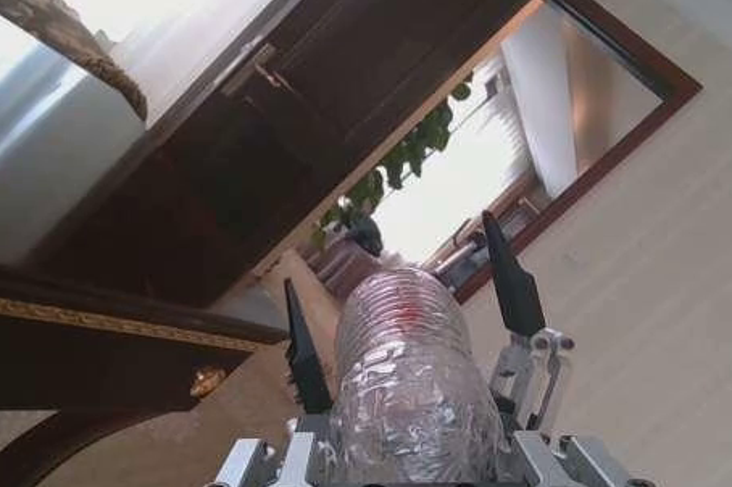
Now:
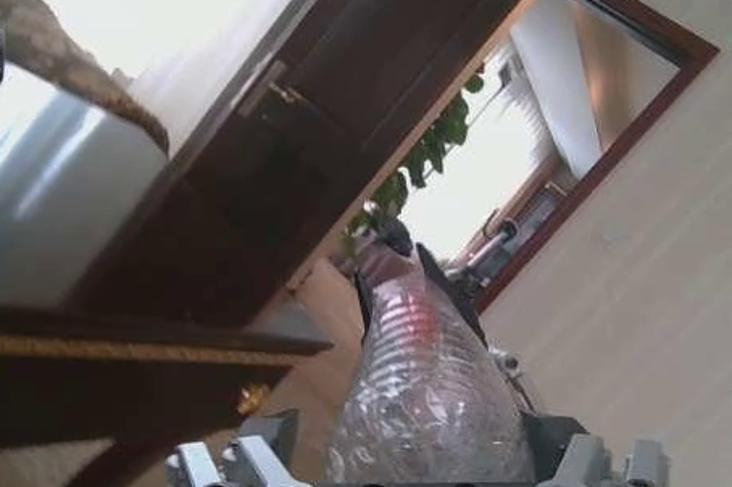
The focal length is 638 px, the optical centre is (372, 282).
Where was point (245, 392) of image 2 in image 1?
[200, 375]
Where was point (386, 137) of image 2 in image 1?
[369, 133]
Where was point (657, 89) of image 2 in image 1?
[638, 118]
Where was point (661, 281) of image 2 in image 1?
[623, 306]
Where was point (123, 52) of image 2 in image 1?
[109, 15]
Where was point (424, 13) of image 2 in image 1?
[420, 14]
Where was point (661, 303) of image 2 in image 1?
[621, 328]
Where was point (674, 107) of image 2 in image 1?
[654, 137]
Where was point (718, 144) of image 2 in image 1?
[692, 178]
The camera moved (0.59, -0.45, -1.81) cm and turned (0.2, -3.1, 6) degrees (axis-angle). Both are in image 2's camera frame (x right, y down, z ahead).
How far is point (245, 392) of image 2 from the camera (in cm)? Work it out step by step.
Match in image 1: (200, 375)
Lens distortion: small
With the camera's turn undone = (200, 375) rotated by (-0.2, 3.1, -6) degrees = (247, 392)
Shift in x = 247 − 245 = 2 px, too small to triangulate
Depth ≈ 68.5 cm
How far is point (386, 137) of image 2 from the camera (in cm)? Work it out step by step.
Match in image 1: (369, 133)
Lens distortion: small
With the camera's turn undone = (369, 133) rotated by (-0.2, 3.1, -6) degrees = (388, 135)
Shift in x = 388 − 386 = 2 px, too small to triangulate
Depth ≈ 275.8 cm
